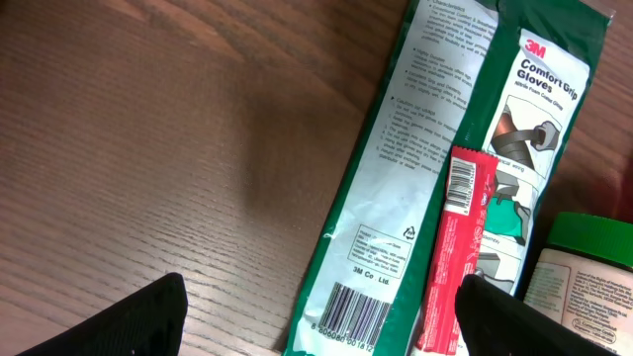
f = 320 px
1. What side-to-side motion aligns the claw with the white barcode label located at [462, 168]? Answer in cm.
Right by 8.7 centimeters.
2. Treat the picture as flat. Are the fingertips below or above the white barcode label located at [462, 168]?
Below.
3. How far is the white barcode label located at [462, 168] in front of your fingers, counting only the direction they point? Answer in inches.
4.2 inches.
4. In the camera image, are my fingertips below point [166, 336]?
No.
